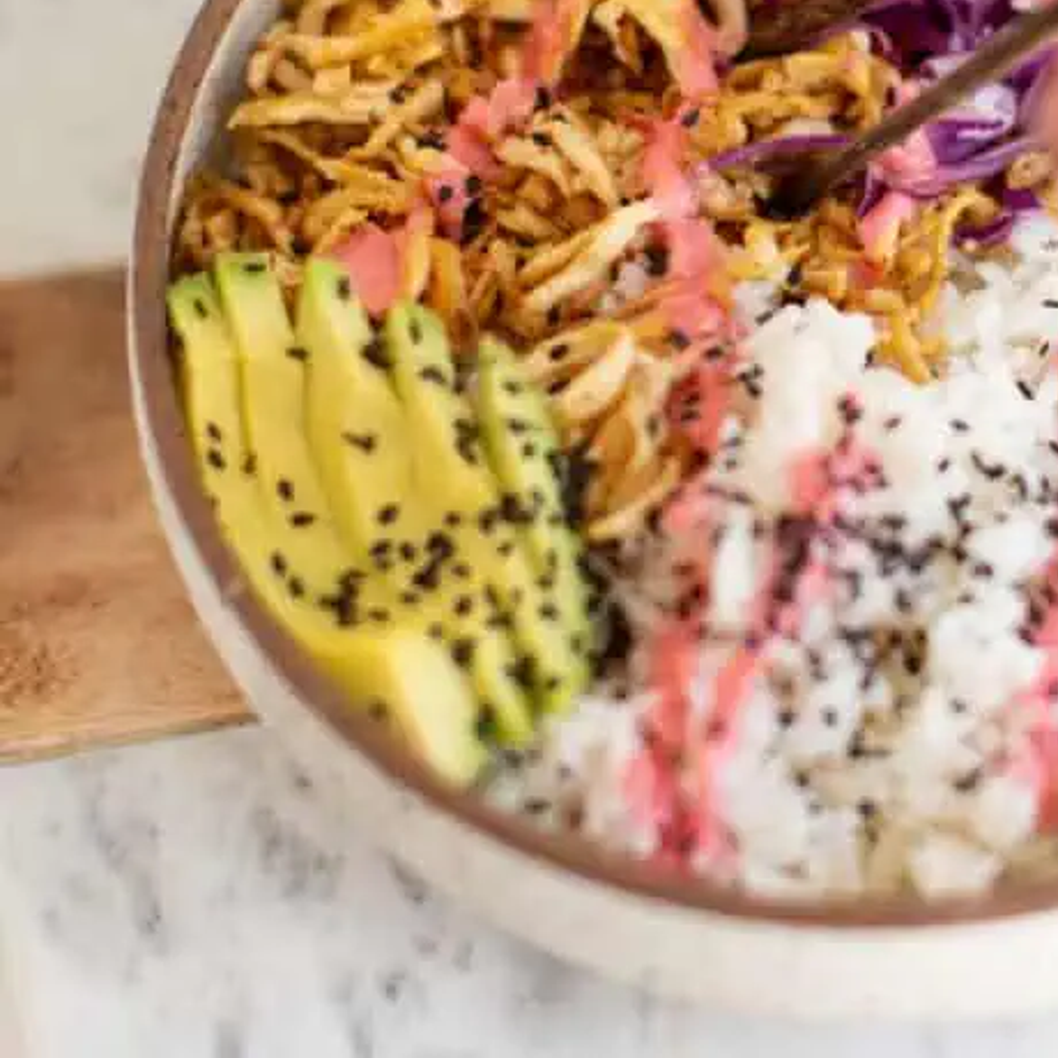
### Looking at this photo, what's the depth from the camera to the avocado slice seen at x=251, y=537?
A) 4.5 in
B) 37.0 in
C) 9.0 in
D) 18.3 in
D)

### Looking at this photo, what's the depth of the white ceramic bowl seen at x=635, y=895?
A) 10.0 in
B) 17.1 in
B)

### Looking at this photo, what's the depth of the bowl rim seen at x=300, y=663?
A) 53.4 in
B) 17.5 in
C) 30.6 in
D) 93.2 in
B)

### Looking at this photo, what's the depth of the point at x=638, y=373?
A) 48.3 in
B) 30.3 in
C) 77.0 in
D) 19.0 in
D)

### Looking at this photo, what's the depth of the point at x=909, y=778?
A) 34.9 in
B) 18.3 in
B)

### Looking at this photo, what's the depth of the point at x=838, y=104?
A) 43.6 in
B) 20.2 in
B)

